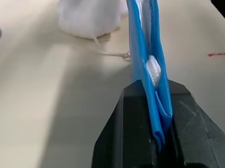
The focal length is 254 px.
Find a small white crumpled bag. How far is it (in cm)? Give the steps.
Position in the image: (88, 15)
Opposite edges: (57, 3), (119, 25)
Size in pixels = √((119 - 57)² + (25 - 3)²) = 66 px
True size ≈ 8.0 cm
Distance = focal length · true size / size in pixels = 254 · 8.0 / 66 = 30.8 cm
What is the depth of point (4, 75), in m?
0.248
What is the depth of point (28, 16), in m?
0.383
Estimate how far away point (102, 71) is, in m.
0.243
